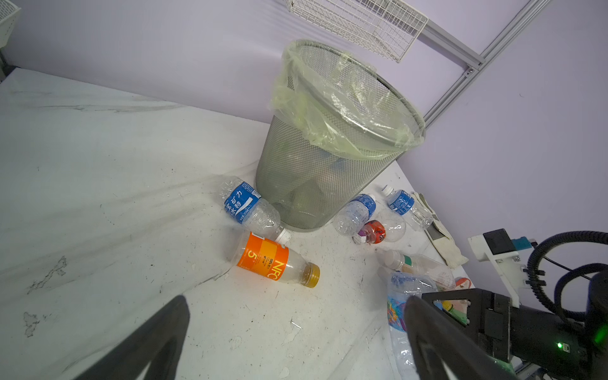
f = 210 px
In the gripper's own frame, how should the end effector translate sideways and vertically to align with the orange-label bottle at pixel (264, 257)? Move the gripper 0.052m to the left and 0.169m down.
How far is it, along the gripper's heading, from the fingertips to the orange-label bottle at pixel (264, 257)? Around 0.207m to go.
